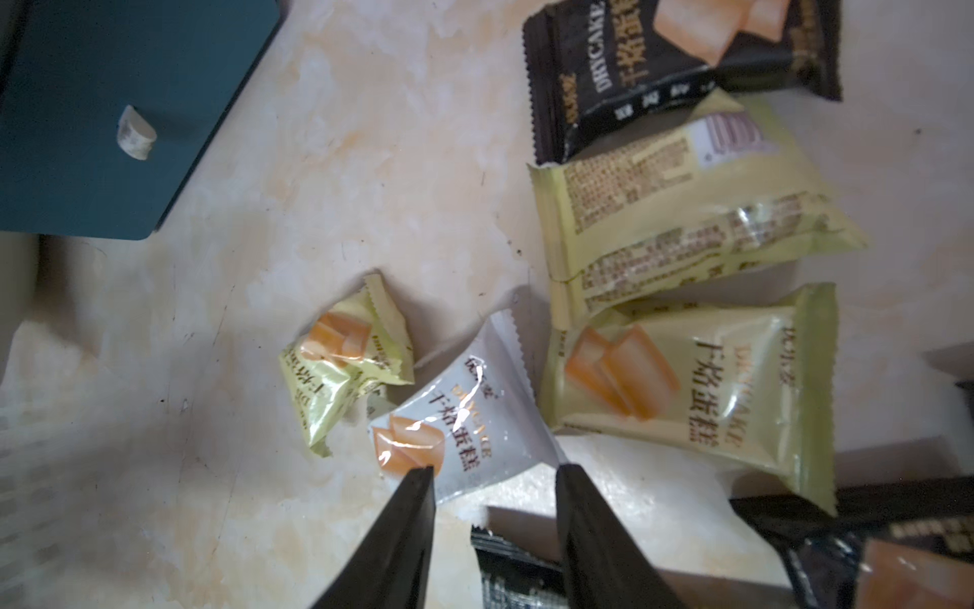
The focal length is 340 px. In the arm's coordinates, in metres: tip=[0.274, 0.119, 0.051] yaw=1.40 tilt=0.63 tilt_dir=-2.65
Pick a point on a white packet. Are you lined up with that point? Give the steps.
White packet: pixel (468, 428)
Where the gripper would land, going straight down: (523, 455)
Gap right in the image: about -0.021 m
Gap up in the image: about 0.006 m
Image right, in the arm's axes = (cos(yaw), sin(yaw)) = (cos(1.40), sin(1.40)) = (0.170, 0.985)
Image up, in the arm's axes = (-sin(yaw), cos(yaw)) = (-0.985, 0.170)
Move = gap right * image right + gap up * image up = -0.021 * (0.170, 0.985) + 0.006 * (-0.985, 0.170) = (-0.009, -0.020) m
New position = tip + move = (0.274, 0.119) + (-0.009, -0.020) = (0.265, 0.099) m
Length of the move = sqrt((-0.009)^2 + (-0.020)^2) = 0.022 m
Lined up (within 0.02 m)? 0.022 >= 0.02, so no
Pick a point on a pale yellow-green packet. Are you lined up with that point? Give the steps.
Pale yellow-green packet: pixel (711, 379)
Where the gripper would land, going straight down: (523, 455)
Gap right in the image: about 0.056 m
Gap up in the image: about 0.030 m
Image right, in the arm's axes = (cos(yaw), sin(yaw)) = (cos(1.40), sin(1.40)) = (0.170, 0.985)
Image up, in the arm's axes = (-sin(yaw), cos(yaw)) = (-0.985, 0.170)
Move = gap right * image right + gap up * image up = 0.056 * (0.170, 0.985) + 0.030 * (-0.985, 0.170) = (-0.020, 0.060) m
New position = tip + move = (0.274, 0.119) + (-0.020, 0.060) = (0.254, 0.179) m
Length of the move = sqrt((-0.020)^2 + 0.060^2) = 0.063 m
Lined up (within 0.02 m)? 0.063 >= 0.02, so no
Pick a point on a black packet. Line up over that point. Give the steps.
Black packet: pixel (610, 72)
Where the gripper would land, going straight down: (523, 455)
Gap right in the image: about 0.030 m
Gap up in the image: about 0.116 m
Image right, in the arm's axes = (cos(yaw), sin(yaw)) = (cos(1.40), sin(1.40)) = (0.170, 0.985)
Image up, in the arm's axes = (-sin(yaw), cos(yaw)) = (-0.985, 0.170)
Move = gap right * image right + gap up * image up = 0.030 * (0.170, 0.985) + 0.116 * (-0.985, 0.170) = (-0.109, 0.049) m
New position = tip + move = (0.274, 0.119) + (-0.109, 0.049) = (0.165, 0.168) m
Length of the move = sqrt((-0.109)^2 + 0.049^2) = 0.120 m
Lined up to begin with (within 0.02 m)? 0.120 >= 0.02, so no
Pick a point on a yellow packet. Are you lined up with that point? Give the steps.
Yellow packet: pixel (705, 201)
Where the gripper would land, going straight down: (523, 455)
Gap right in the image: about 0.052 m
Gap up in the image: about 0.074 m
Image right, in the arm's axes = (cos(yaw), sin(yaw)) = (cos(1.40), sin(1.40)) = (0.170, 0.985)
Image up, in the arm's axes = (-sin(yaw), cos(yaw)) = (-0.985, 0.170)
Move = gap right * image right + gap up * image up = 0.052 * (0.170, 0.985) + 0.074 * (-0.985, 0.170) = (-0.064, 0.064) m
New position = tip + move = (0.274, 0.119) + (-0.064, 0.064) = (0.210, 0.183) m
Length of the move = sqrt((-0.064)^2 + 0.064^2) = 0.091 m
Lined up (within 0.02 m)? 0.091 >= 0.02, so no
